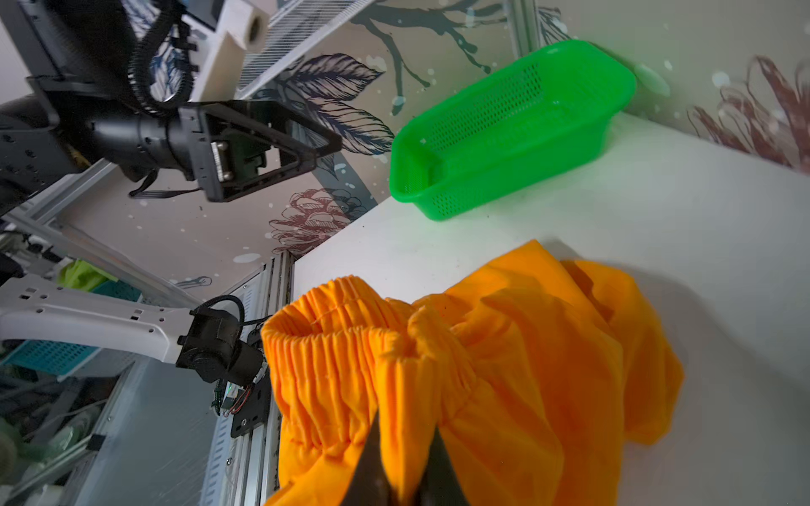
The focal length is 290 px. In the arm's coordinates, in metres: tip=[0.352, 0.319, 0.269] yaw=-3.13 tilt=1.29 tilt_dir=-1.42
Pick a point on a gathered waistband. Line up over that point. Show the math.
Gathered waistband: at (342, 346)
Going straight down, the gripper lands at: (527, 499)
Error right in the image ≈ -0.018 m
Error up in the image ≈ 0.019 m
Image right, in the arm's axes = (cos(yaw), sin(yaw)) = (cos(-3.13), sin(-3.13)) = (-1.000, -0.012)
Image up, in the arm's axes = (-sin(yaw), cos(yaw)) = (0.012, -1.000)
Move = error right × image right + error up × image up = -0.018 × (-1.000, -0.012) + 0.019 × (0.012, -1.000) = (0.018, -0.019) m
New position = tip + move = (0.352, 0.319) + (0.018, -0.019) = (0.370, 0.300) m
Distance to move = √(0.018² + (-0.019)²) = 0.026 m
Lined up before moving (within 0.02 m)? 0.026 ≥ 0.02, so no
